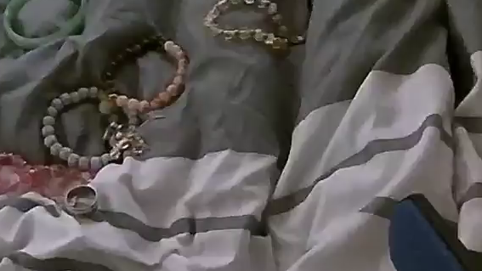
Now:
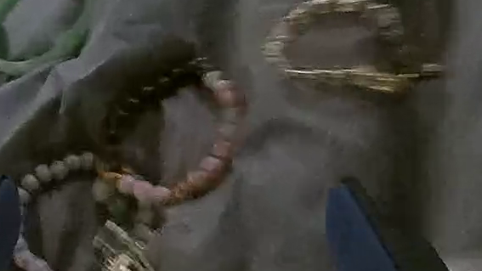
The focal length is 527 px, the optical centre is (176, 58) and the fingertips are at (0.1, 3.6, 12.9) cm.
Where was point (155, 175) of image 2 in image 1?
[138, 96]
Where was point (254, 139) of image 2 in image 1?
[199, 69]
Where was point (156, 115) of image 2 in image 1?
[133, 66]
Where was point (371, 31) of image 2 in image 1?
[263, 15]
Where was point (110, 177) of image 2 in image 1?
[110, 97]
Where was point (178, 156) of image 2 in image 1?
[151, 86]
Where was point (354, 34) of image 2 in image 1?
[254, 15]
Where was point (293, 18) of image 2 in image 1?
[219, 5]
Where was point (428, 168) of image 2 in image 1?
[297, 82]
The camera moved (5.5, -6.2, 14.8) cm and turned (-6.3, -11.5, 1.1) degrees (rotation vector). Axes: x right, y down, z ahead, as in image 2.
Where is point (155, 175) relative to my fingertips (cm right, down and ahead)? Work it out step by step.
Same point in image 1: (138, 96)
Lens distortion: small
With the camera's turn undone = (138, 96) rotated by (6.3, 11.5, -1.1) degrees = (244, 38)
Disparity in y = 38 − 175 = -137 px
Pixels from centre = 38 − 58 = -20 px
Depth = (focal length × move down − pixels from centre × move ahead) ÷ disparity = (527 × (-6.2) − (-20) × 14.8) ÷ (-137) = (-3267.4 − (-296)) ÷ (-137) = -2971.4 ÷ (-137) = 21.7 cm
Right of the camera = (x − centre x) × depth ÷ focal length = (155 − 176) × 21.7 ÷ 527 = -0.9 cm
Down from the camera = (y − centre y) × depth ÷ focal length = (175 − 58) × 21.7 ÷ 527 = 4.8 cm
Offset = (right, down, depth) − fingertips = (-0.9, 4.8, 21.7) − (0.1, 3.6, 12.9) = (-1.0, 1.2, 8.8) cm
Between the fingers? no
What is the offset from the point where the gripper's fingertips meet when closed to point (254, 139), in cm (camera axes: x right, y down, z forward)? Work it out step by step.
Same point in image 1: (199, 69)
Lens distortion: small
With the camera's turn undone = (199, 69) rotated by (6.3, 11.5, -1.1) degrees = (307, 9)
Disparity in y = 9 − 139 = -130 px
Pixels from centre = 9 − 58 = -49 px
Depth = (focal length × move down − pixels from centre × move ahead) ÷ disparity = (527 × (-6.2) − (-49) × 14.8) ÷ (-130) = (-3267.4 − (-725.2)) ÷ (-130) = -2542.2 ÷ (-130) = 19.6 cm
Right of the camera = (x − centre x) × depth ÷ focal length = (254 − 176) × 19.6 ÷ 527 = 2.9 cm
Down from the camera = (y − centre y) × depth ÷ focal length = (139 − 58) × 19.6 ÷ 527 = 3.0 cm
Offset = (right, down, depth) − fingertips = (2.9, 3.0, 19.6) − (0.1, 3.6, 12.9) = (2.8, -0.6, 6.7) cm
Between the fingers? no
